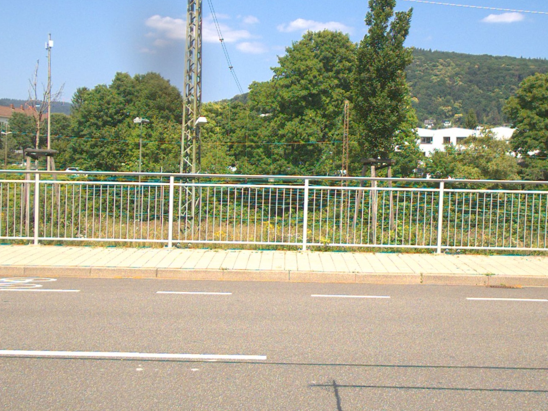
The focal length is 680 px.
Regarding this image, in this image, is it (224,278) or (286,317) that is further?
(224,278)

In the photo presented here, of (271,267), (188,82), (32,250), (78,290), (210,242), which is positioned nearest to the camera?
(78,290)

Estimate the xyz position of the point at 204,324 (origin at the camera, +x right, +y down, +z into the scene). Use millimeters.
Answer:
(-658, 1071, 6518)

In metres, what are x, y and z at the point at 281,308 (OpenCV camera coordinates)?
(0.08, 1.05, 7.27)

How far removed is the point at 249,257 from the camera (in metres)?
10.9

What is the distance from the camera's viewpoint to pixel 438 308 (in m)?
7.58

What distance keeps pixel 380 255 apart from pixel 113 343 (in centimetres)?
634

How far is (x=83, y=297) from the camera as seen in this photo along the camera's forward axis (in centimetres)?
780

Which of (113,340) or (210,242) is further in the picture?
(210,242)

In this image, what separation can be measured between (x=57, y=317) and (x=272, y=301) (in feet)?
7.70

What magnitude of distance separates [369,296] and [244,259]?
9.92 feet

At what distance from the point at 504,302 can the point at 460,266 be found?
2398 millimetres

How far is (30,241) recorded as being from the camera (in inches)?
489

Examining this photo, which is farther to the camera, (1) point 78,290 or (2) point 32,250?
(2) point 32,250

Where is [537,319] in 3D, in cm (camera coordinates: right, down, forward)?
(269, 111, 693)

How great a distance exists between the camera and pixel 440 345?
574 cm

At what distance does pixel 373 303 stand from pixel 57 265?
5.16 meters

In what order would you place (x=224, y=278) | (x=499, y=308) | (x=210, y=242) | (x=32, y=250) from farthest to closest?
1. (x=210, y=242)
2. (x=32, y=250)
3. (x=224, y=278)
4. (x=499, y=308)

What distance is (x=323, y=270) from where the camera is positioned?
1032 centimetres

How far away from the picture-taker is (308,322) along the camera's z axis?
667cm

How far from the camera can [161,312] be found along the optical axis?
6928 mm

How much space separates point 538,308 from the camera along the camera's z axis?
25.2 ft

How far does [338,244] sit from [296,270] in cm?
295
